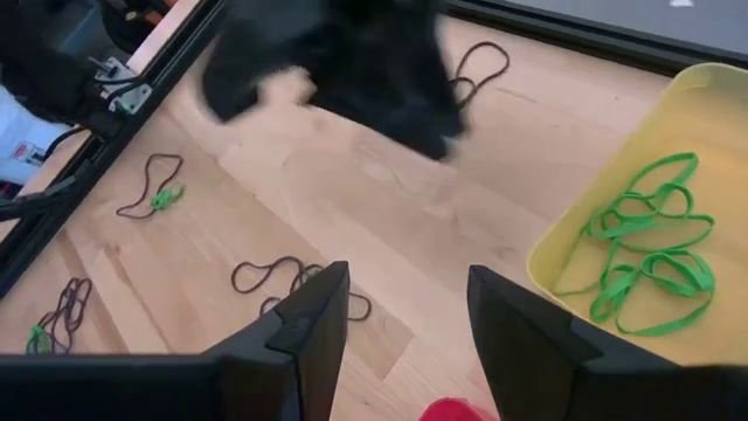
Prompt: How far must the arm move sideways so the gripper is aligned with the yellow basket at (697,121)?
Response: 22.9 centimeters to the right

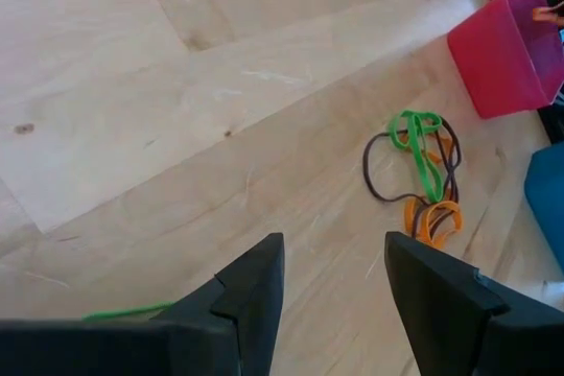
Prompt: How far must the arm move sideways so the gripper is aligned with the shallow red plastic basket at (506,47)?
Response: 19.8 centimeters to the right

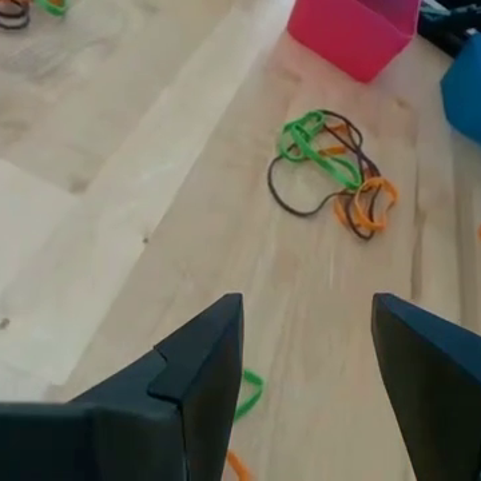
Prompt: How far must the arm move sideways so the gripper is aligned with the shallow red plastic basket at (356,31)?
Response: 7.6 centimeters to the right

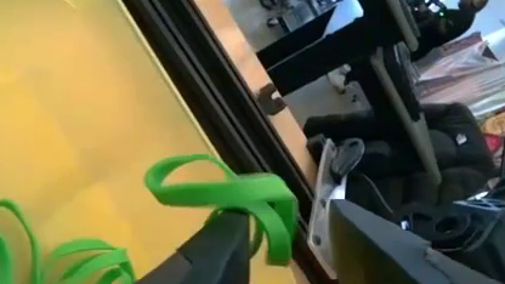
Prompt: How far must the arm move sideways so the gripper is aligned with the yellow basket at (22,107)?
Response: 11.7 centimeters to the left

